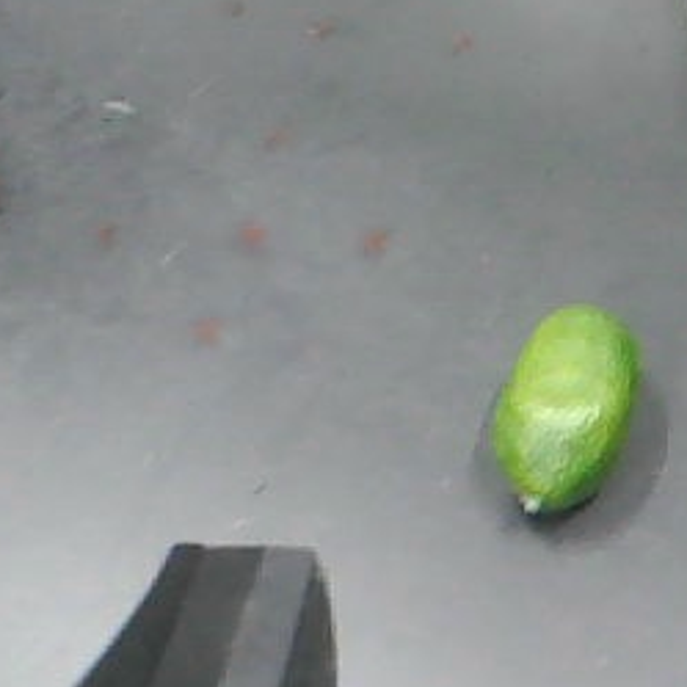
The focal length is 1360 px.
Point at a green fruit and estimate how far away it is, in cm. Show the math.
Position in the image: (561, 415)
Opposite edges: (519, 504), (613, 316)
Apparent span = sqrt((613 - 519)^2 + (504 - 316)^2) = 210 px
Physical span ≈ 7.9 cm
Depth = focal length * physical span / apparent span = 1360 * 7.9 / 210 = 51.2 cm
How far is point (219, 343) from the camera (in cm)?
56.4
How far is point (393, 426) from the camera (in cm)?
53.8
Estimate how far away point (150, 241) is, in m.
0.599
